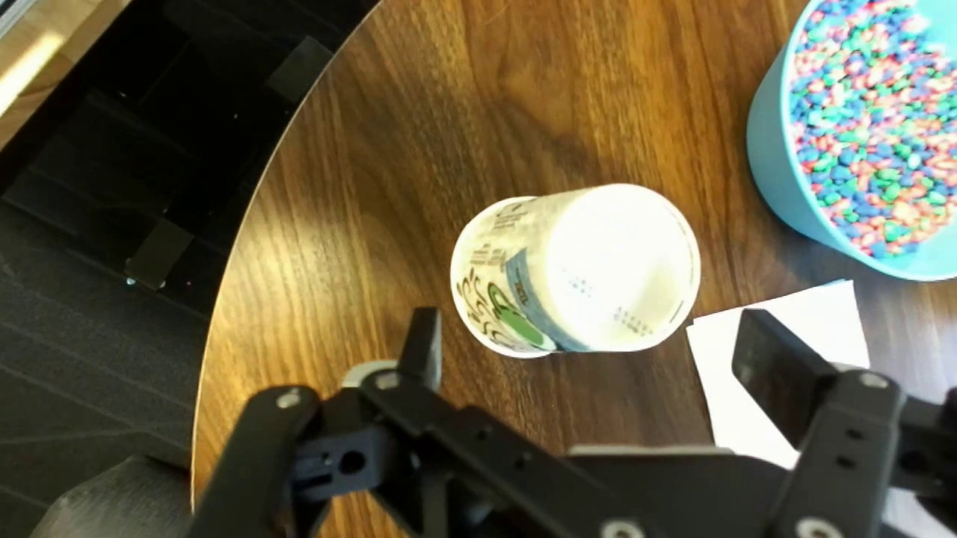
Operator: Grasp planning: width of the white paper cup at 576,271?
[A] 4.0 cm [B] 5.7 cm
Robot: B
